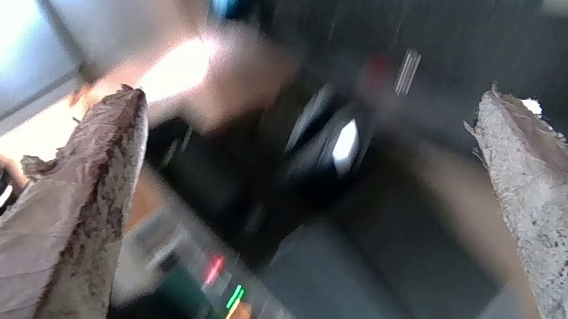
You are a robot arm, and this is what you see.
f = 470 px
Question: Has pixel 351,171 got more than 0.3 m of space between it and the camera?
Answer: Yep.

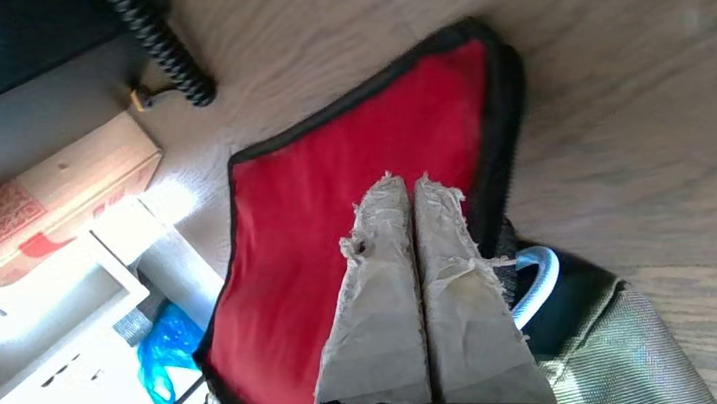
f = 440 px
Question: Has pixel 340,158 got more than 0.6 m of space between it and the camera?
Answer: Nope.

